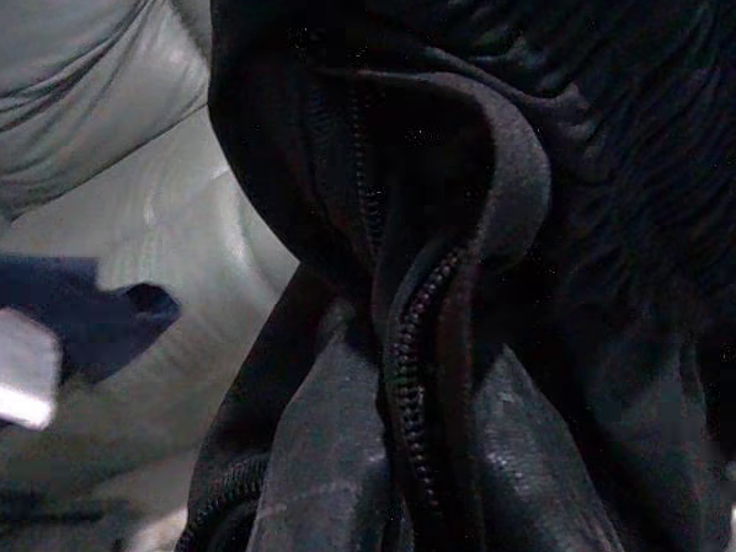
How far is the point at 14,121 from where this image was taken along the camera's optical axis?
0.835m

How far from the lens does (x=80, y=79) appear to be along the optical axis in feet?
2.741

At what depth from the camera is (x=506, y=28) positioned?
6.9 centimetres

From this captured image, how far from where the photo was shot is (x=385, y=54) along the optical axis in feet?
0.230

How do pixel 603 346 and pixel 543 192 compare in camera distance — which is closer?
pixel 543 192

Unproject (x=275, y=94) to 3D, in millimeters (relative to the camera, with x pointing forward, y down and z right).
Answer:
(77, -28, -14)

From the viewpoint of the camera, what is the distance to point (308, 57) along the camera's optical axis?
73 mm

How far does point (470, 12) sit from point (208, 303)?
0.546 meters

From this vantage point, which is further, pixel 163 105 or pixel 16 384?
pixel 163 105

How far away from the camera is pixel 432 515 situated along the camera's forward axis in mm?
57

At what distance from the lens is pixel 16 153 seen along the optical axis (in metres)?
0.852

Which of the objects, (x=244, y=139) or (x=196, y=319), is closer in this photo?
(x=244, y=139)

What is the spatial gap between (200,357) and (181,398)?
0.310ft

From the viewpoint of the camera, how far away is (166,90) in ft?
2.842

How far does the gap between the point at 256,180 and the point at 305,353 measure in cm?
3.5

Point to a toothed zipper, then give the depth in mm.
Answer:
[410,396], 59 mm

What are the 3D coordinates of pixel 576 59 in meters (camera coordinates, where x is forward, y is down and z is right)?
(0.074, -0.032, 0.031)

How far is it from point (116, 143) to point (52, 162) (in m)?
0.114
